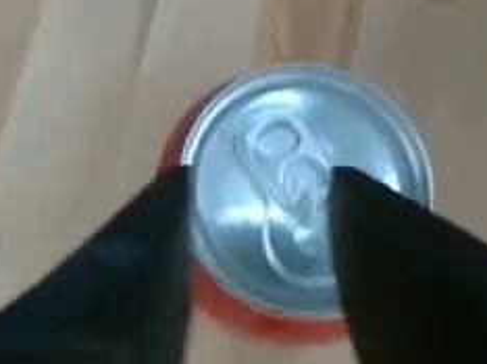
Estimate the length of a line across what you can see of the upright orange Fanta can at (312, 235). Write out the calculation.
Actual size ≈ 6.0 cm
Edges: (288, 64), (328, 342)
Size in pixels = √((328 − 288)² + (342 − 64)²) = 281 px
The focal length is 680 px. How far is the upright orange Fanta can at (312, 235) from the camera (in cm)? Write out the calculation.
Distance from the camera = focal length × actual size ÷ size in pixels = 680 × 6.0 ÷ 281 = 14.5 cm
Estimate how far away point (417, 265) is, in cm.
7.2
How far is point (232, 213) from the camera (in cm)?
14.2
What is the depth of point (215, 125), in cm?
14.8
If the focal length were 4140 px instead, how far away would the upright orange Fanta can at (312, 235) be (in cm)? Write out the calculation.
Distance from the camera = focal length × actual size ÷ size in pixels = 4140 × 6.0 ÷ 281 = 88.4 cm
